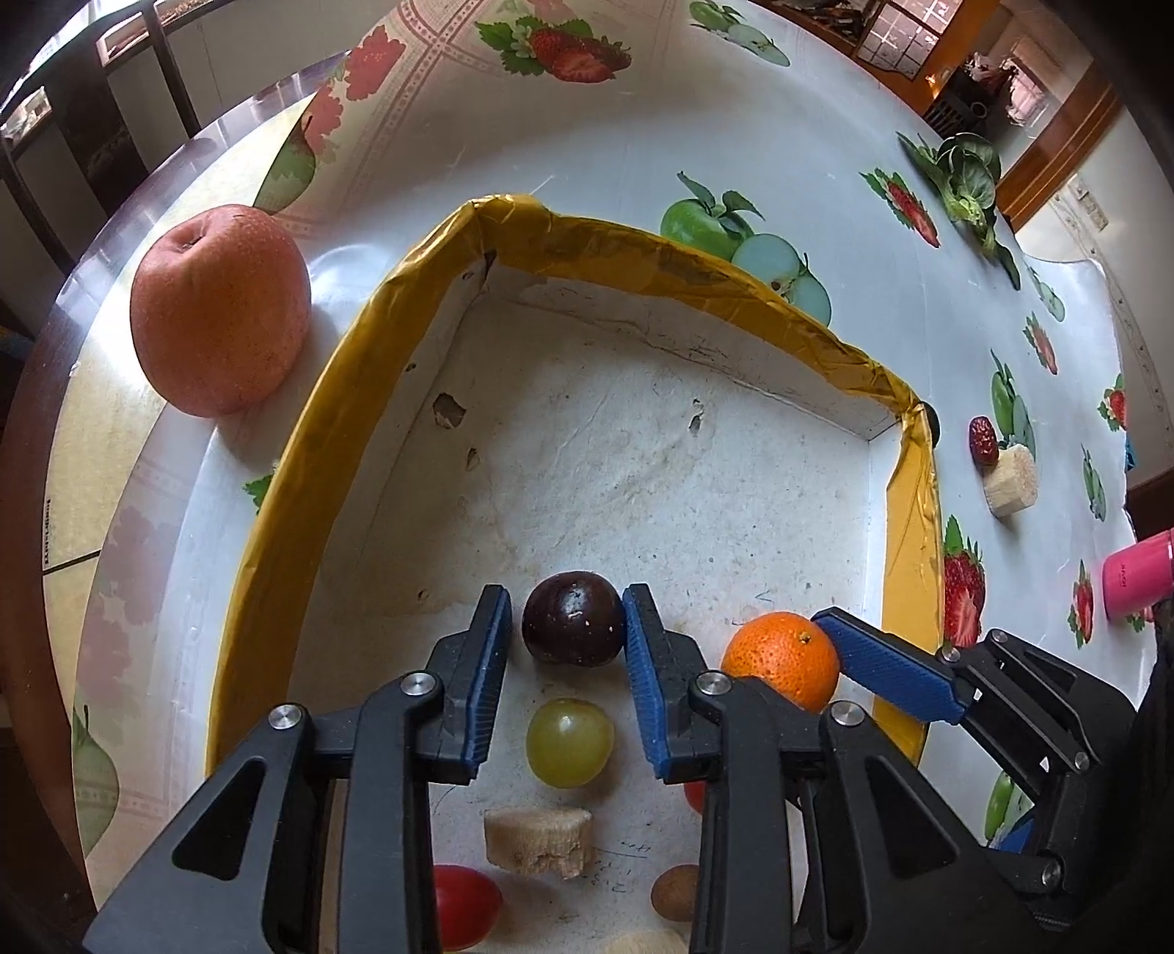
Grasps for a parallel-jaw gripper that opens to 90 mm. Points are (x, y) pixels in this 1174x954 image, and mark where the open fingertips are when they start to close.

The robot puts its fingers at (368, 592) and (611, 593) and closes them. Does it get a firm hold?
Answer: No

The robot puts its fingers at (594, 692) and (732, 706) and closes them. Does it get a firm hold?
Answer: No

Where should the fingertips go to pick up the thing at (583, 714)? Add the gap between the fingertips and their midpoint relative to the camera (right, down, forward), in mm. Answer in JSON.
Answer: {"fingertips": [[492, 772], [636, 694]], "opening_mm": 48, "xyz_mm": [0, 72, 114]}

